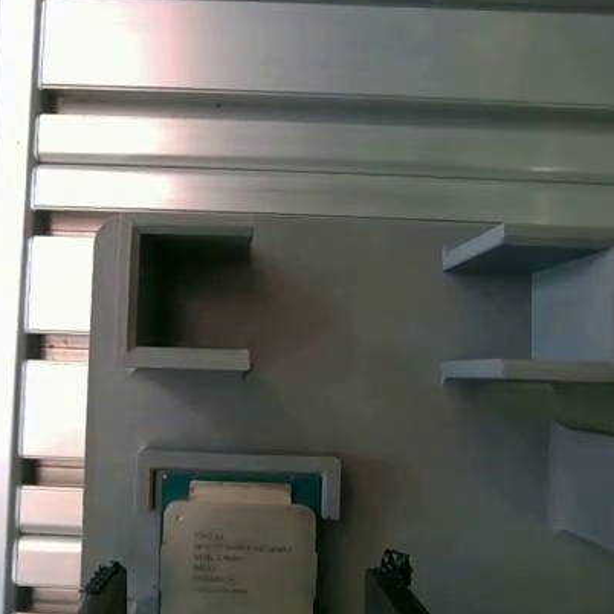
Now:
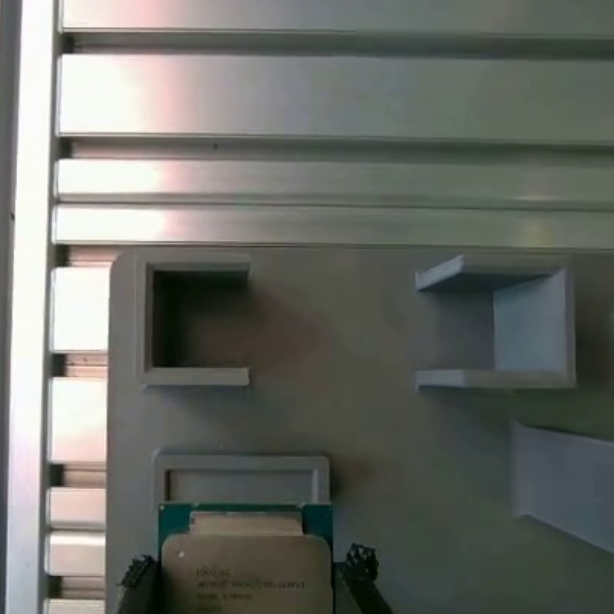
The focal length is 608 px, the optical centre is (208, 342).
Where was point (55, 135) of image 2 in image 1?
[37, 86]
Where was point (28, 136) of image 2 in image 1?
[5, 88]
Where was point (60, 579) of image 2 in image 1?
[30, 590]
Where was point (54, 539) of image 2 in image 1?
[24, 545]
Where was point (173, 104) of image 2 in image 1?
[169, 55]
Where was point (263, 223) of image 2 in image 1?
[269, 191]
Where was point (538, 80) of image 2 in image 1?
[585, 35]
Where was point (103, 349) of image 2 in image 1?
[85, 329]
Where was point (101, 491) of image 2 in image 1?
[79, 490]
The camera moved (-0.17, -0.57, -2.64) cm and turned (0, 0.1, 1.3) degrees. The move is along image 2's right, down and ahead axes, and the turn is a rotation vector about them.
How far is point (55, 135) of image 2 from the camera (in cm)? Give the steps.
In image 1: (37, 86)
Lens distortion: small
Corrected for the turn = (37, 86) rotated by (0, -0.1, -1.3) degrees = (30, 90)
Parallax in y = 90 - 135 = -45 px
Pixels from centre = 90 - 342 = -252 px
Depth = (focal length * move down - pixels from centre * move ahead) / parallax = (608 * (-0.57) - (-252) * (-2.64)) / (-45) = (-346.56 - 665.28) / (-45) = -1011.84 / (-45) = 22.5 cm
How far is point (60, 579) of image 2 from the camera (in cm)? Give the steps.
In image 1: (30, 590)
Lens distortion: small
Corrected for the turn = (30, 590) rotated by (0, -0.1, -1.3) degrees = (35, 594)
Parallax in x = 35 - 60 = -25 px
Pixels from centre = 35 - 208 = -173 px
Depth = (focal length * move right - pixels from centre * move ahead) / parallax = (608 * (-0.17) - (-173) * (-2.64)) / (-25) = (-103.36 - 456.72) / (-25) = -560.08 / (-25) = 22.4 cm
